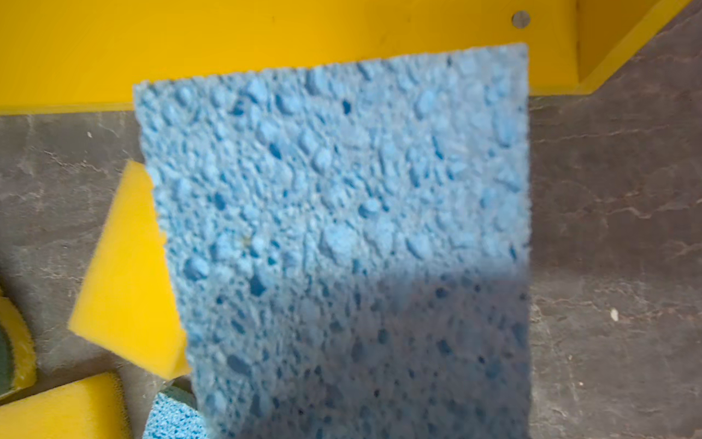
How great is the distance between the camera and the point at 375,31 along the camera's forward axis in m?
0.22

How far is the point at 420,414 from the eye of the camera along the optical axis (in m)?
0.08

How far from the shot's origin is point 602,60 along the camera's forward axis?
0.18 meters

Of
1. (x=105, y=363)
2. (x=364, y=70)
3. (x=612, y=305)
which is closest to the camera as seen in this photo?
(x=364, y=70)

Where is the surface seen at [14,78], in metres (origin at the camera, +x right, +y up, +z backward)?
(-0.221, 0.085, -0.261)

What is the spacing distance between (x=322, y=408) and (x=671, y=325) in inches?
8.32

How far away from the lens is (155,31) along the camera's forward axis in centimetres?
24.6

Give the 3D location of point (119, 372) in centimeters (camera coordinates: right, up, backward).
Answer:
(-14.8, -9.2, -23.8)

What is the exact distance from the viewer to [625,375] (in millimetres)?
189

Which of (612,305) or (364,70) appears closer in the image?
(364,70)

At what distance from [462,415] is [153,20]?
27.3 centimetres

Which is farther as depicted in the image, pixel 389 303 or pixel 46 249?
pixel 46 249

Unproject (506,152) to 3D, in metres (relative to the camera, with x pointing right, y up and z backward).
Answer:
(0.031, 0.012, -0.073)

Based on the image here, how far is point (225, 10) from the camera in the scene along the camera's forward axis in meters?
0.24

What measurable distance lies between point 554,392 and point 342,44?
222 millimetres

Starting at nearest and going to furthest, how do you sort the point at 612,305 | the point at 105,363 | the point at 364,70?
the point at 364,70, the point at 612,305, the point at 105,363

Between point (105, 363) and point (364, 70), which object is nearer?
point (364, 70)

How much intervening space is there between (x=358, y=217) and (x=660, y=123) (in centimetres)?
21.9

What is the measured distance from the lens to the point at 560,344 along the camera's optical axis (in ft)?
0.64

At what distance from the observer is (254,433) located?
0.08 m

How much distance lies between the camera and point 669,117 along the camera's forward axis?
0.659 ft

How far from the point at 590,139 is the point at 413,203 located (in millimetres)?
185

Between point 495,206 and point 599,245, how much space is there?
6.60 inches
